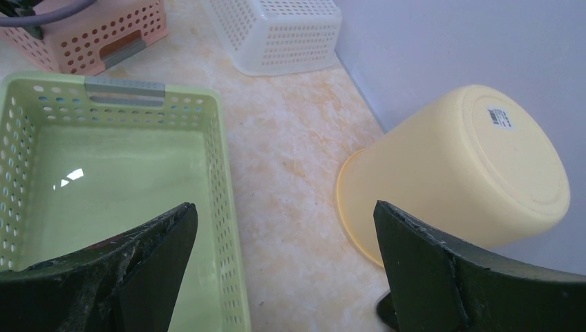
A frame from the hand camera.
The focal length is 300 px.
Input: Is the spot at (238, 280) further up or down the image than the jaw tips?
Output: Down.
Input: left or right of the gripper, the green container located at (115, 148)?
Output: Left.
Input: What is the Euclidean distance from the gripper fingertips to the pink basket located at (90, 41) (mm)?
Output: About 416 millimeters.
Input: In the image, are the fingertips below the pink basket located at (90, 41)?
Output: Yes.
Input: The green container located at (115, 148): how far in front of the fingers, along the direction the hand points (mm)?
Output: About 204 millimeters.
